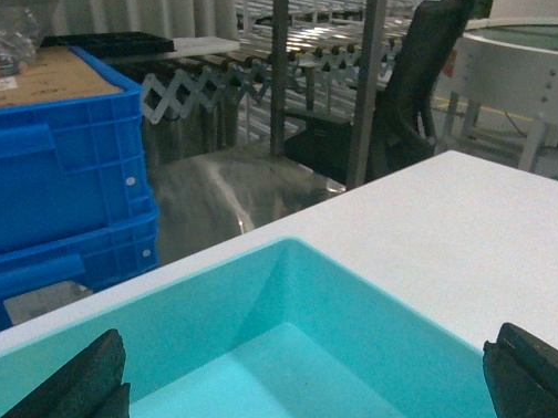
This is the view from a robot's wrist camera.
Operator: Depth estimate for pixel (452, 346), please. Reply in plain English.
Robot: Close to 30 centimetres.
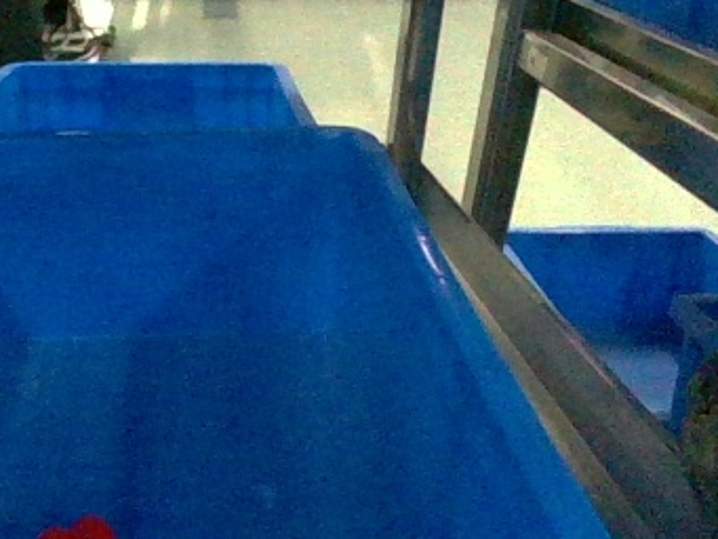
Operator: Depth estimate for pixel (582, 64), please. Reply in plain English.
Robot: Close to 82 centimetres.
